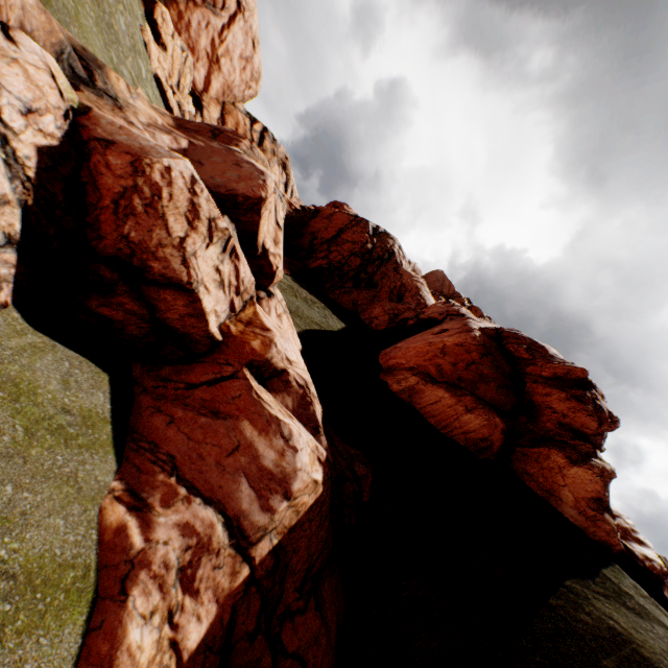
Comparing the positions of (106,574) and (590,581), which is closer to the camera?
(106,574)

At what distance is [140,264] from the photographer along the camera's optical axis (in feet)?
28.5

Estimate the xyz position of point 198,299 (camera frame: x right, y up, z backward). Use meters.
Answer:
(-3.93, 1.02, -9.72)

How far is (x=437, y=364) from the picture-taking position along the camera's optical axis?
65.4ft

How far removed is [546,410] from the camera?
60.1 ft

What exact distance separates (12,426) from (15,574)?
7.97ft

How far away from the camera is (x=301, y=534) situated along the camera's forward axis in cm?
886

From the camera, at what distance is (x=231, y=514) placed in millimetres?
7641

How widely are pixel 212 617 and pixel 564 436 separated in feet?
59.0

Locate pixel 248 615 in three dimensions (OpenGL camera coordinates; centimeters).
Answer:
(-187, -618, -734)

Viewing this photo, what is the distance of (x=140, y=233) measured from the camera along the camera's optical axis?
860 cm

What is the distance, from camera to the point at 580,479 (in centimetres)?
1543

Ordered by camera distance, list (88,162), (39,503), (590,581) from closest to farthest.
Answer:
1. (39,503)
2. (88,162)
3. (590,581)

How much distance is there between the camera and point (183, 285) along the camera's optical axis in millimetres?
9320

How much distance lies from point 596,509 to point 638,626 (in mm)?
4751

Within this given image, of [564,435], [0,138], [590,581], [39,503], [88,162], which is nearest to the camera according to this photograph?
[39,503]

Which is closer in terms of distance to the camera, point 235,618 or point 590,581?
point 235,618

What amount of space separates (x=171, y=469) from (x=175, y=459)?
0.84 feet

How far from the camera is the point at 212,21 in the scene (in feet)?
139

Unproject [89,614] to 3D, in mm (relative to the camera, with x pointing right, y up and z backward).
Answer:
(-4016, -4598, -5480)

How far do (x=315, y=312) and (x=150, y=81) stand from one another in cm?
2060

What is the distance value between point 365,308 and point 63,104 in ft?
90.4

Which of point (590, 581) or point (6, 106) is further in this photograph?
point (590, 581)
